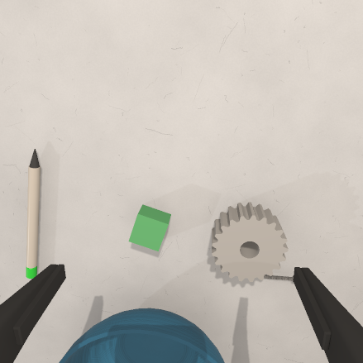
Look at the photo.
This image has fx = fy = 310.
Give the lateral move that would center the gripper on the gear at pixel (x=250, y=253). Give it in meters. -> Right by 0.044 meters
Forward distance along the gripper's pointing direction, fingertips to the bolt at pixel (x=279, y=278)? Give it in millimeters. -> 84 millimeters
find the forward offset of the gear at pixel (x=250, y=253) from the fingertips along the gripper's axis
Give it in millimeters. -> 72 millimeters
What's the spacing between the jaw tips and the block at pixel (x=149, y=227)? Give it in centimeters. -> 8.1 centimeters
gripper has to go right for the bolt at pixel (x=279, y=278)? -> Yes
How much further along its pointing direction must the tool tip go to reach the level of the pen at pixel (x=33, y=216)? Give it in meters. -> 0.084 meters
